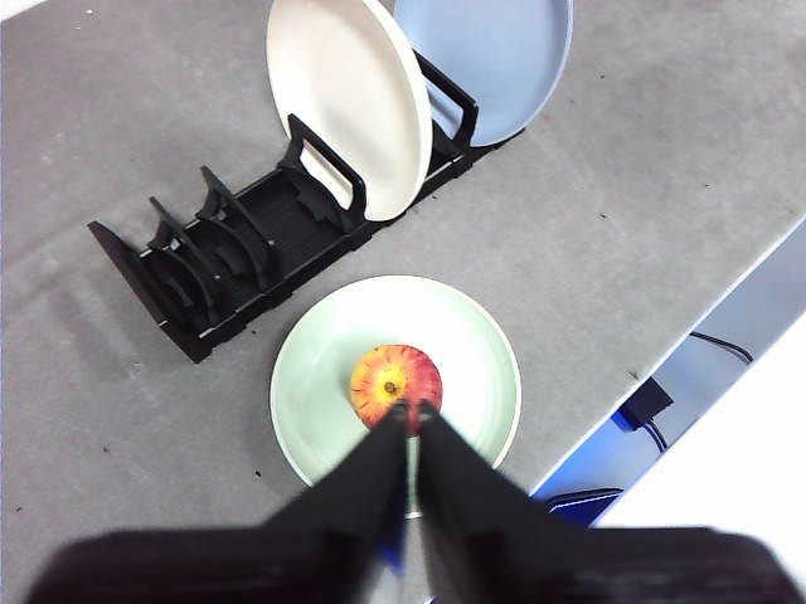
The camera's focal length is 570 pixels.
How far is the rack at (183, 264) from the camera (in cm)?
45.8
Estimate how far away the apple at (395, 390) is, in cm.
45.1
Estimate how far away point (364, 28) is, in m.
0.436
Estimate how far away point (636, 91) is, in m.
0.625
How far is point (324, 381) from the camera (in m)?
0.481
